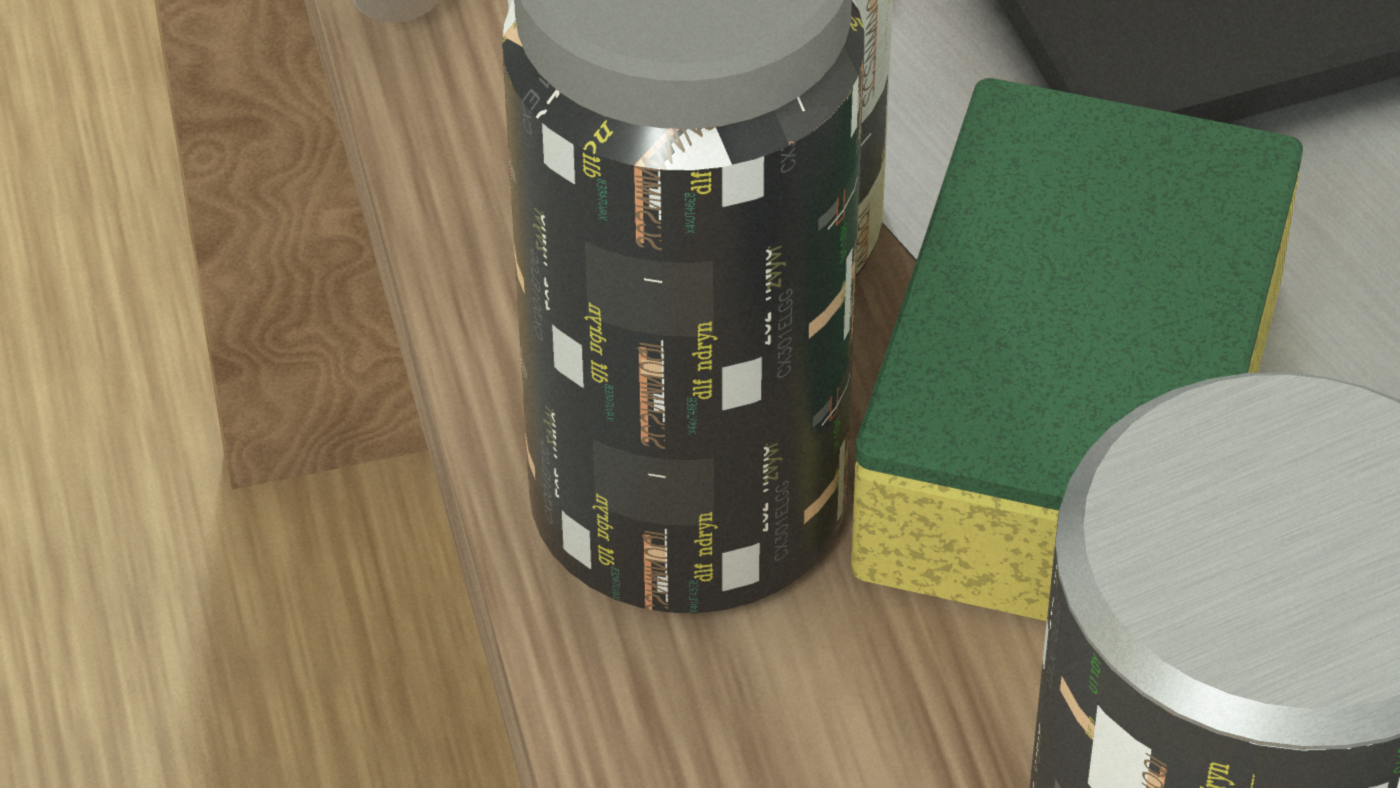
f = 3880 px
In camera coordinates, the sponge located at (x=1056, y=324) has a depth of 72.2 centimeters.
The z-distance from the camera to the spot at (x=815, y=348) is 68.1 centimeters.
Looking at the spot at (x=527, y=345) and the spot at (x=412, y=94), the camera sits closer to the spot at (x=527, y=345).
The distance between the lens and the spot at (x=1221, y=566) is 59.7 centimeters.
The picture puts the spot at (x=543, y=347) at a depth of 68.5 centimeters.
